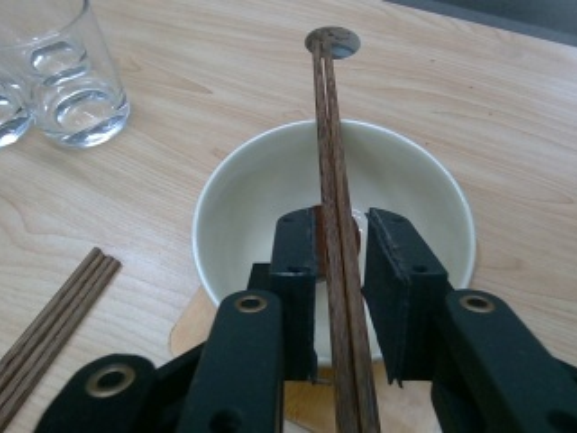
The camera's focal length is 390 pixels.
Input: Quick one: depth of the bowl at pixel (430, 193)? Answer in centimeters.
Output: It's roughly 19 centimeters from the lens.
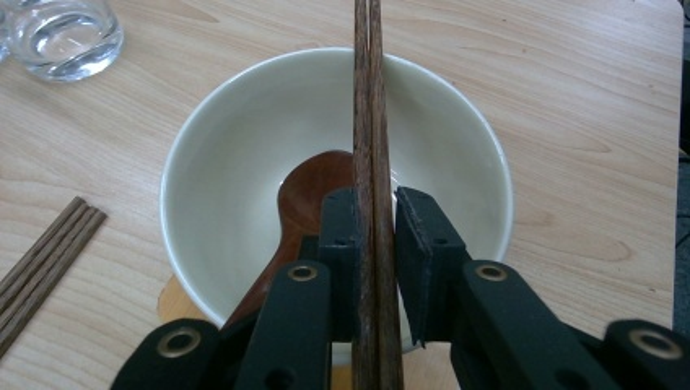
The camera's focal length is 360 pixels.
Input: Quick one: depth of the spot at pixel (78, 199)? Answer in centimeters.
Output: It's roughly 19 centimeters from the lens.
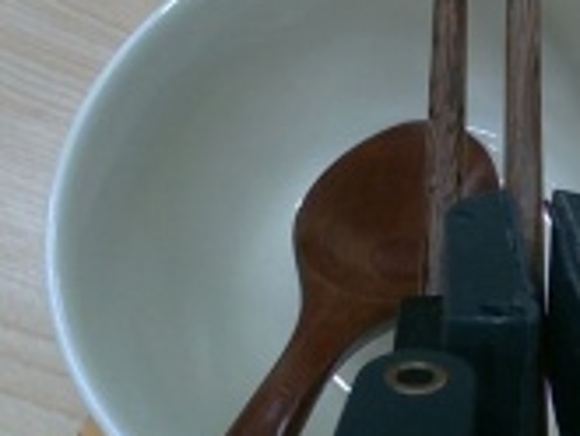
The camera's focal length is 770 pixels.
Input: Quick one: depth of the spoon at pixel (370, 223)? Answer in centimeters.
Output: It's roughly 16 centimeters from the lens.
